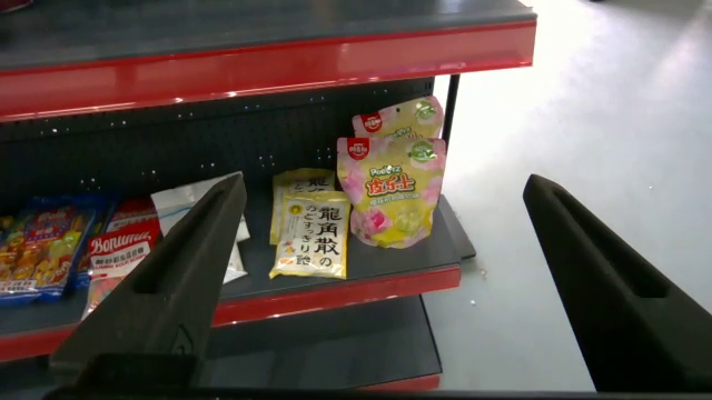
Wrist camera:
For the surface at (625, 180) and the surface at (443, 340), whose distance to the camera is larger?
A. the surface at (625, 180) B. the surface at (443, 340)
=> A
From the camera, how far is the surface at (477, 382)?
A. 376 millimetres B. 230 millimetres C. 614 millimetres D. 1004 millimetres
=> D
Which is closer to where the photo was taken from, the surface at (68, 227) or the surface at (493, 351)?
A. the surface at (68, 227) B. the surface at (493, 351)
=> A
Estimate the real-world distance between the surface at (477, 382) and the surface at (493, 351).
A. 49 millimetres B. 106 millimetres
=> B
